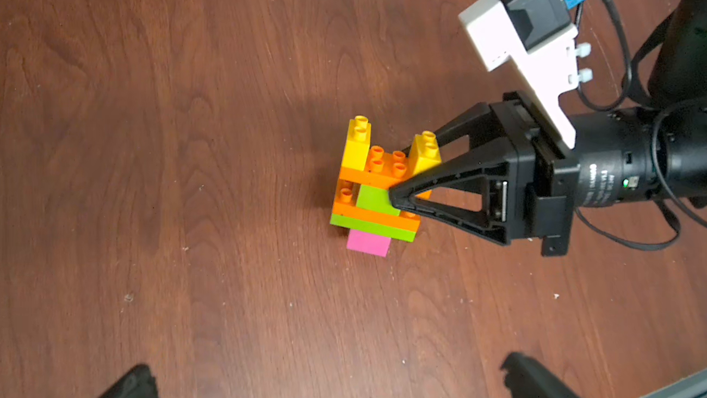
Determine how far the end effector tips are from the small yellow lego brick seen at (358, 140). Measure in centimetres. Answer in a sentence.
The straight-line distance between the gripper tips and the small yellow lego brick seen at (358, 140) is 17.7 centimeters.
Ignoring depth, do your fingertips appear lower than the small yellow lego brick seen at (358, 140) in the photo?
Yes.
